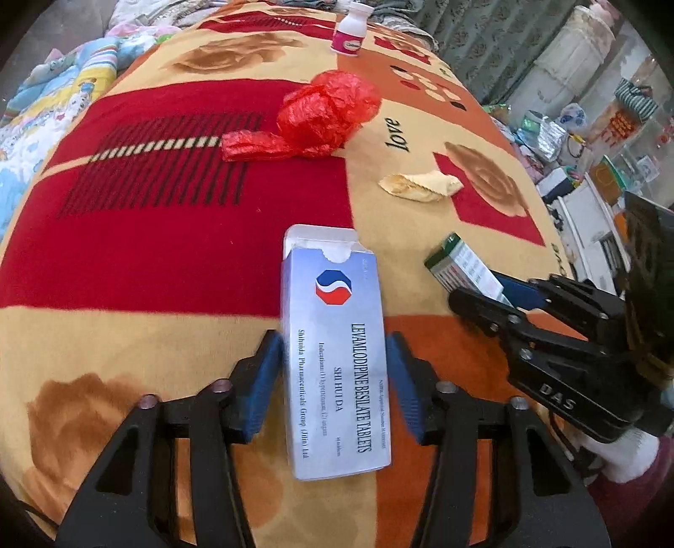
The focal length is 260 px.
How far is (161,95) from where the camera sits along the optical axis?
17.9 centimetres

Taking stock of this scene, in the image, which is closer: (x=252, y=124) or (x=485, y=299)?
(x=485, y=299)

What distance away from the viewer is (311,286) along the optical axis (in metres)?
0.119

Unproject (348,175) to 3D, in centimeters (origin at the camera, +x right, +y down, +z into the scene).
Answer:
(1.1, -7.5, 18.6)

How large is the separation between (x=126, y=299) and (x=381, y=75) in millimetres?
418

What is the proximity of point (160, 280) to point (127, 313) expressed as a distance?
0.028 meters

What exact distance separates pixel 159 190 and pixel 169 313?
87 millimetres

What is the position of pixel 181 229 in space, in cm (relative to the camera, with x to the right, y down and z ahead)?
(-9.0, -2.7, 13.4)

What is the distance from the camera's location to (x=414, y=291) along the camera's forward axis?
16.0 cm

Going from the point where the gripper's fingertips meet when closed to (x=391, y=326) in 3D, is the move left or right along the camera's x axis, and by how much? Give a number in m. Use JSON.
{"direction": "right", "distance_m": 0.033}

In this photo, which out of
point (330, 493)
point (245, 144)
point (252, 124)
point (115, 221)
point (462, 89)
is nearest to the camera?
point (330, 493)

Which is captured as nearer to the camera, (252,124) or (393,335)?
(393,335)

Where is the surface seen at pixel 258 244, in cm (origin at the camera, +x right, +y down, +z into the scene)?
(-4.3, -1.8, 14.4)

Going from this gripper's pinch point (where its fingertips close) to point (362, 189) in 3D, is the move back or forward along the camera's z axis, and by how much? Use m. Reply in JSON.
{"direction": "forward", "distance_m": 0.053}

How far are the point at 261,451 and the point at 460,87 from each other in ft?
2.293

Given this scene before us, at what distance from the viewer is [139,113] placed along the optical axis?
163 millimetres

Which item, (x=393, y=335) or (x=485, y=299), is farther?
(x=485, y=299)

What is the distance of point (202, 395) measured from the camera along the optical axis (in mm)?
70

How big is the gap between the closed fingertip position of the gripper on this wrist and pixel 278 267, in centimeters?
5.1

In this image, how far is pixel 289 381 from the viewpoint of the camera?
101mm

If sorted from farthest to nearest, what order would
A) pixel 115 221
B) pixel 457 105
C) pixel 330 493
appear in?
pixel 457 105
pixel 115 221
pixel 330 493

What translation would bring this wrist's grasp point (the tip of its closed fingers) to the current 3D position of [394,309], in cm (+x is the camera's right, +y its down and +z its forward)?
(3.7, -1.5, 2.1)

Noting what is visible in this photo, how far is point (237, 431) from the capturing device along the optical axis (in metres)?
0.063

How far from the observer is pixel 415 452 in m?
0.118

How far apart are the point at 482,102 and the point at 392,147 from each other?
248.8 centimetres

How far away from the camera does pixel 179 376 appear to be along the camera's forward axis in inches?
4.08

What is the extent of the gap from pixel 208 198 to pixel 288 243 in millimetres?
65
